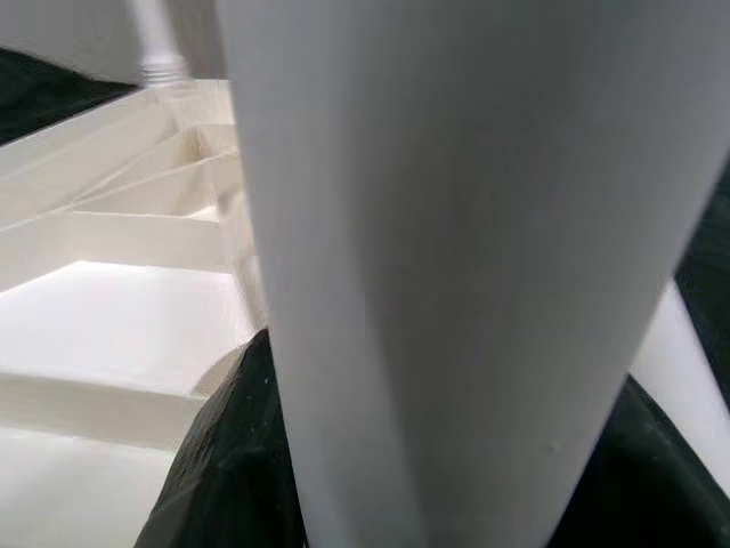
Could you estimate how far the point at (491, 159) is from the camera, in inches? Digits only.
1.8

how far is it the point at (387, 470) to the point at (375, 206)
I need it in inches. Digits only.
1.2

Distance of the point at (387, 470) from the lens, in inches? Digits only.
2.2

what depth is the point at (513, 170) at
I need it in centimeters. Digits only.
4.5

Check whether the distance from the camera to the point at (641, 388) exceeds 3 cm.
Yes.

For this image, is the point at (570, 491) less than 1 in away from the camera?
No.

